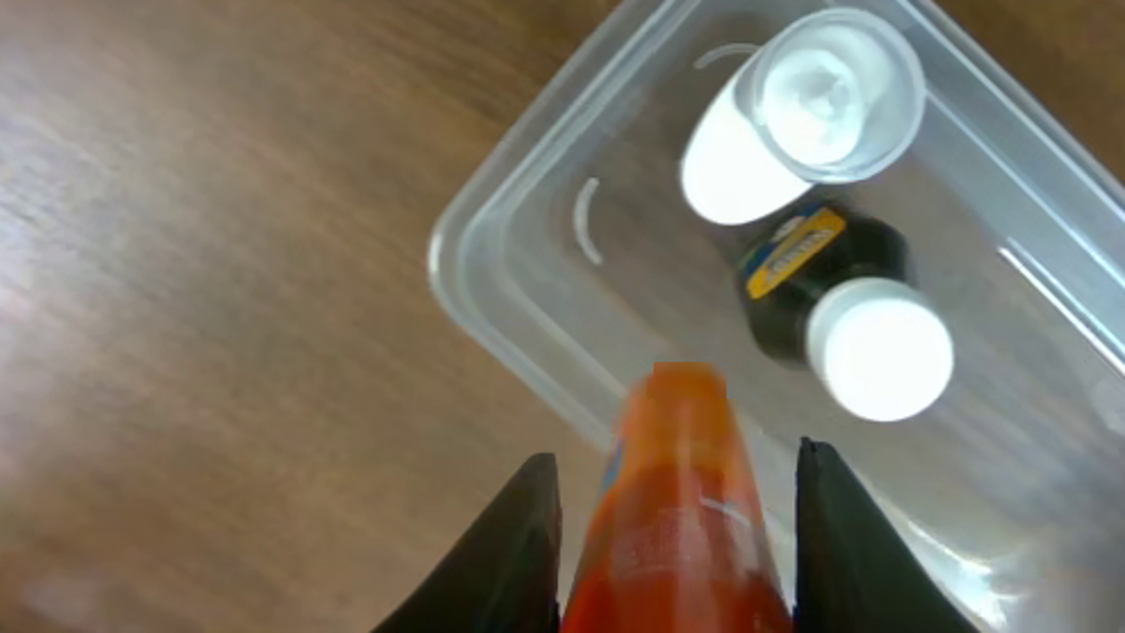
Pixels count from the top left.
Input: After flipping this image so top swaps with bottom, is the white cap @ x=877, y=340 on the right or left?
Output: Right
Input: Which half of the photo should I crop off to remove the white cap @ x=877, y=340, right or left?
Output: Right
